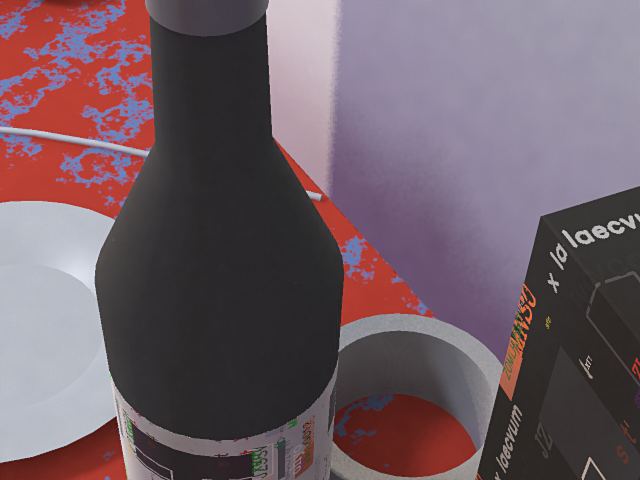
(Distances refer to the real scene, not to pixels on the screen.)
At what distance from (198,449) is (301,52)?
928 millimetres

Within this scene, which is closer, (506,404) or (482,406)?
(506,404)

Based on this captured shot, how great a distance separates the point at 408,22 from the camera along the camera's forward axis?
1028mm

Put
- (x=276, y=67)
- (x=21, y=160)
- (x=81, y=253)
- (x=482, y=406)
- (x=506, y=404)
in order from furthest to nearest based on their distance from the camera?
(x=276, y=67) > (x=21, y=160) > (x=81, y=253) > (x=482, y=406) > (x=506, y=404)

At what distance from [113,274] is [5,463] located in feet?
0.724

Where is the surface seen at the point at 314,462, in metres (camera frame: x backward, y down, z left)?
(-0.384, 0.076, 0.002)

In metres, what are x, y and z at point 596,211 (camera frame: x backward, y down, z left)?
(-0.343, -0.009, -0.084)

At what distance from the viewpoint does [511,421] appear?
40.3 centimetres

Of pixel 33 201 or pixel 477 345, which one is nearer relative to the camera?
pixel 477 345

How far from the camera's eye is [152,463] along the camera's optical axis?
0.368 metres

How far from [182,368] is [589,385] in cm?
12.3

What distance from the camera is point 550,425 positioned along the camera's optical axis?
14.74 inches

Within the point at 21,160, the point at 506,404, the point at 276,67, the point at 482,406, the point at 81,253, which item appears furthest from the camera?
the point at 276,67

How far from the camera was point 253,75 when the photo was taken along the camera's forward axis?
0.917 ft

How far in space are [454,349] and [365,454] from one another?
0.065m

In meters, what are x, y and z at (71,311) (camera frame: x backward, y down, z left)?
(-0.566, 0.036, 0.125)

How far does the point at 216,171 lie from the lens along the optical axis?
0.294 metres

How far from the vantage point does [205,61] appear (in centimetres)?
27.0

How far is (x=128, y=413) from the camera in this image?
35.8cm

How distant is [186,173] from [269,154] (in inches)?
0.93

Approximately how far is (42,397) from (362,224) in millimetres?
767

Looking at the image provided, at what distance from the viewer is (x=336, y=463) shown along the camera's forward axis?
45.9 centimetres
